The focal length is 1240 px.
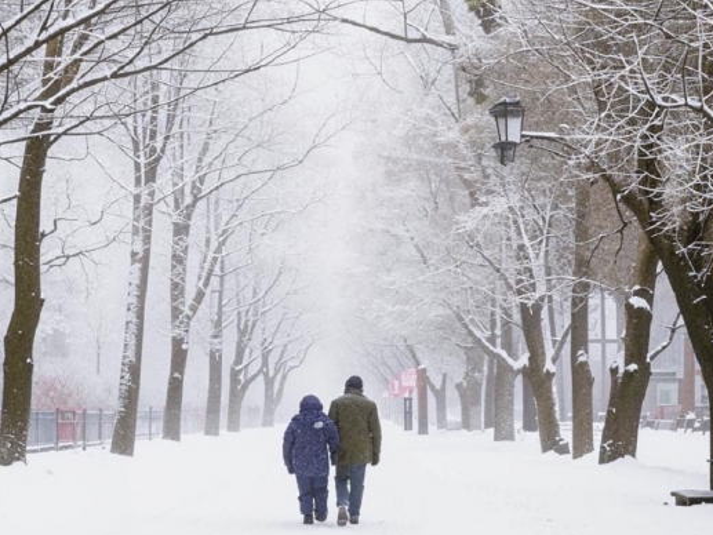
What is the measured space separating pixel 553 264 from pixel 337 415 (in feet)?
62.8

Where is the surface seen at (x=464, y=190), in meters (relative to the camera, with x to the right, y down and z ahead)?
(3.24, -2.30, 37.45)

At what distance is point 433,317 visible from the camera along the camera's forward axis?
4379cm

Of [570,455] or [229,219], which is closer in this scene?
[570,455]

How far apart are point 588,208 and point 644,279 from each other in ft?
15.5

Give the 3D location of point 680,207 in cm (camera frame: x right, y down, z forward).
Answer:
(408, -76, 1569)

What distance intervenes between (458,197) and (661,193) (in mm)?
21593

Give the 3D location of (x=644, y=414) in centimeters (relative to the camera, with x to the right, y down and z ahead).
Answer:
(1560, 795, 6738)

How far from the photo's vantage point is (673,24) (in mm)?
14730

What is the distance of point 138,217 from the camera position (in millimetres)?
27324

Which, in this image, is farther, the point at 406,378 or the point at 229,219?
the point at 406,378

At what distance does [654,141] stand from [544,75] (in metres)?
7.07

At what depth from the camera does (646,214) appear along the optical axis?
1626cm

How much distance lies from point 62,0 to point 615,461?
1191 centimetres

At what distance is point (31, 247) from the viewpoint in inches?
702

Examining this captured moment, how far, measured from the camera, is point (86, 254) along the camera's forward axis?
21138mm

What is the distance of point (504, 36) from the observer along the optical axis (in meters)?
21.9

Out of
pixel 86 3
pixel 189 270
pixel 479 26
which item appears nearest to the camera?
pixel 86 3

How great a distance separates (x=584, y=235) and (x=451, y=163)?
6.06m

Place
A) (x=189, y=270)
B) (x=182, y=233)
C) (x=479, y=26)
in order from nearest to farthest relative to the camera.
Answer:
(x=479, y=26), (x=182, y=233), (x=189, y=270)

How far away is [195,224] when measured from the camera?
43.4 m

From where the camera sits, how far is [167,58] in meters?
13.1

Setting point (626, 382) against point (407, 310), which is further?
point (407, 310)
